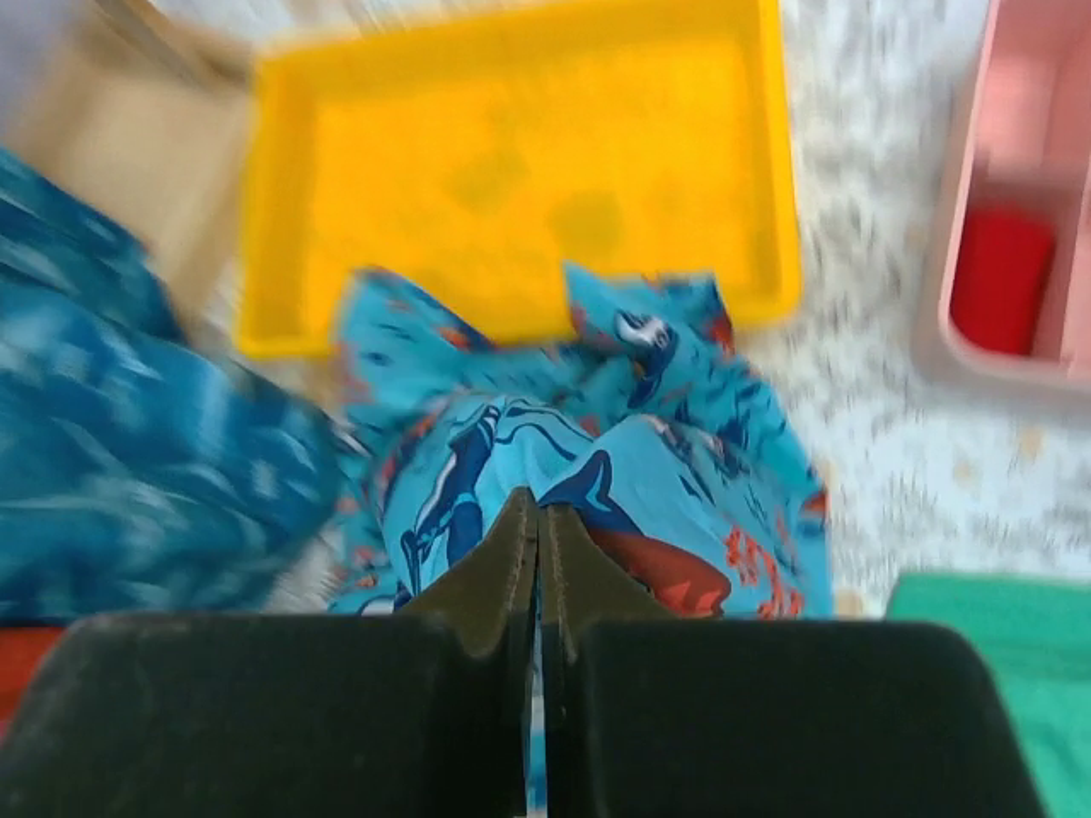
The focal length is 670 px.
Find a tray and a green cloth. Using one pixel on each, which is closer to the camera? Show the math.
Tray: pixel (467, 154), depth ≈ 51.0 cm
Green cloth: pixel (1028, 629), depth ≈ 36.8 cm
Depths: 36.8 < 51.0
Answer: green cloth
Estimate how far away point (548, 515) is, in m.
0.12
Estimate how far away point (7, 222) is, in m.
0.51
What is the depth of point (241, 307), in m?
0.46
